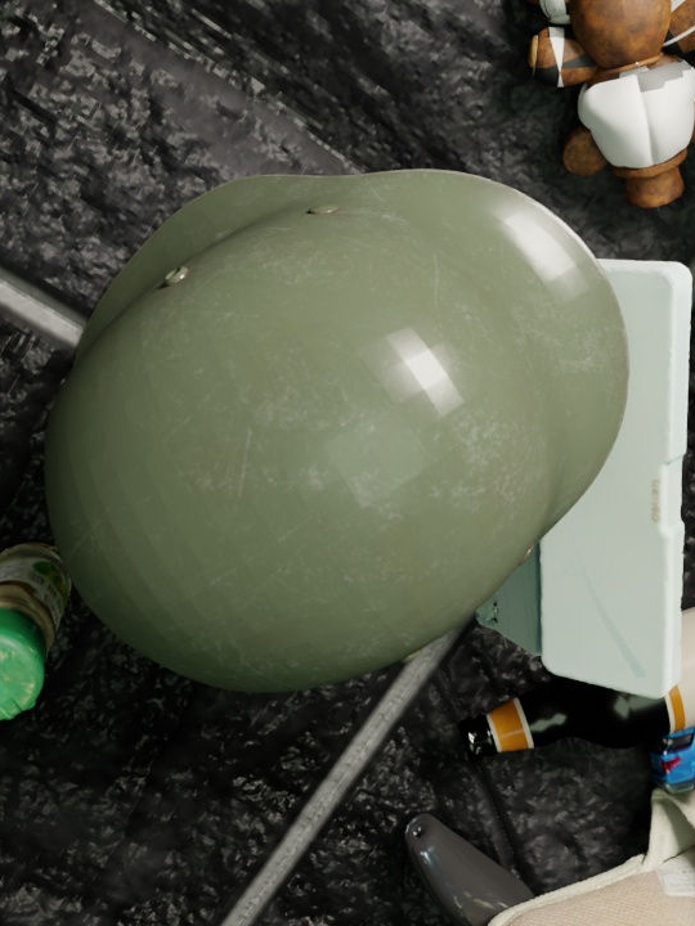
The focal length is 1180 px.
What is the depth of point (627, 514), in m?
0.523
